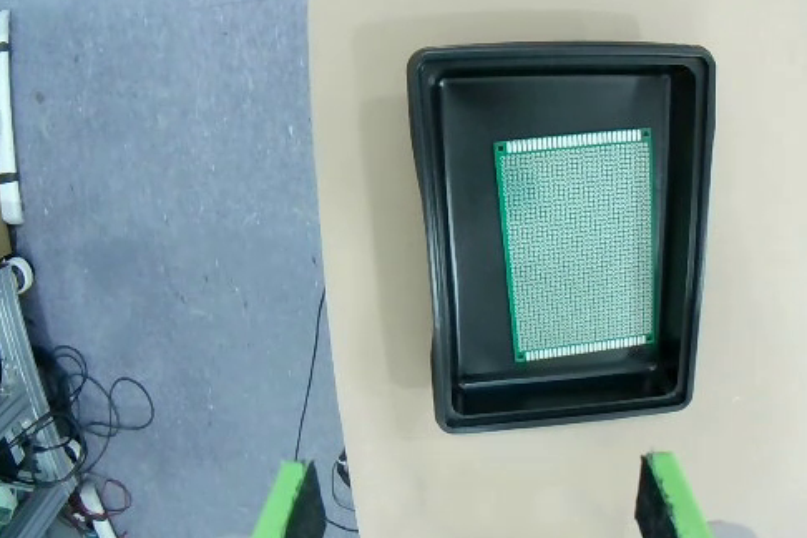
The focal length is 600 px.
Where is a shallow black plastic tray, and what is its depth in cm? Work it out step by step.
Pixel: (477, 95)
Edges: (427, 241), (704, 221)
Apparent size = √((704 - 427)² + (241 - 221)²) = 278 px
Real size ≈ 13.2 cm
Depth = focal length · real size / apparent size = 600 · 13.2 / 278 = 28.5 cm
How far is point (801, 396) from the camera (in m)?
0.356
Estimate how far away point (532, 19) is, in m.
0.266
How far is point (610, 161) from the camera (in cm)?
28.9
